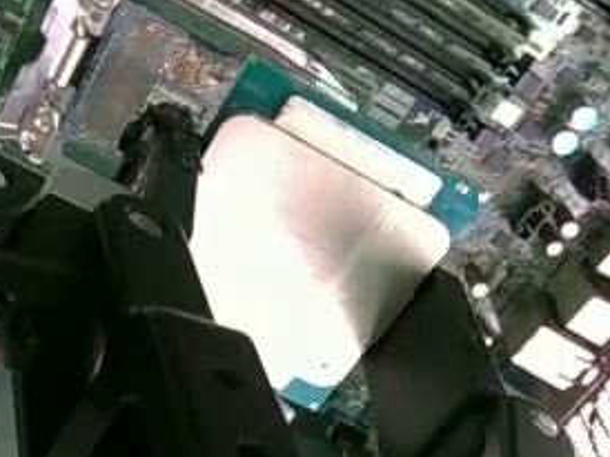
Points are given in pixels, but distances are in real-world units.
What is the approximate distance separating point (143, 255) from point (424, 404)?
0.189ft

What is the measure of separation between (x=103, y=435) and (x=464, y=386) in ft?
0.204

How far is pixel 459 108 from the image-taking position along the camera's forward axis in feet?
0.934

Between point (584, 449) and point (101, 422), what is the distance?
23.1cm

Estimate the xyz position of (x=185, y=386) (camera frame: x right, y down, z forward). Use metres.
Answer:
(-0.011, 0.015, 0.083)

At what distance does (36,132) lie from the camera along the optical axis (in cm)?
28.6

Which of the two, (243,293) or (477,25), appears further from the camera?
(477,25)

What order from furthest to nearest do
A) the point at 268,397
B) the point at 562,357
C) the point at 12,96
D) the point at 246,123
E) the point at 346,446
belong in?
the point at 346,446 > the point at 562,357 > the point at 12,96 > the point at 246,123 > the point at 268,397

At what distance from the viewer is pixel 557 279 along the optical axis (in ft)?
1.031

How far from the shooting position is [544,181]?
0.992 feet

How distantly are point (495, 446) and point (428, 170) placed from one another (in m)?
0.048

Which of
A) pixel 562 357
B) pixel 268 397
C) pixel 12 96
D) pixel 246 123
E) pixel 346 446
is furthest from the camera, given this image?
pixel 346 446

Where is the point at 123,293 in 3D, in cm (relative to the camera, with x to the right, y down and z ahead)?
(-2.0, 0.7, 9.7)

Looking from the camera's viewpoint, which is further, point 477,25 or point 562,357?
point 562,357

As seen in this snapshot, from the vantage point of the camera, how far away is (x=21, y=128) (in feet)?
0.930

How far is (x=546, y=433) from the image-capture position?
122 mm

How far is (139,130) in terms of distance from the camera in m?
0.152

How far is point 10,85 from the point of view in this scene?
286 mm

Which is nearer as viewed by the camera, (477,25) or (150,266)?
(150,266)

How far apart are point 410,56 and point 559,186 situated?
68 millimetres

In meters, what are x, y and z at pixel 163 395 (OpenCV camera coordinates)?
(-0.013, 0.016, 0.082)

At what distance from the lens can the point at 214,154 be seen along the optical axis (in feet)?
0.459

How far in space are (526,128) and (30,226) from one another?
8.43 inches
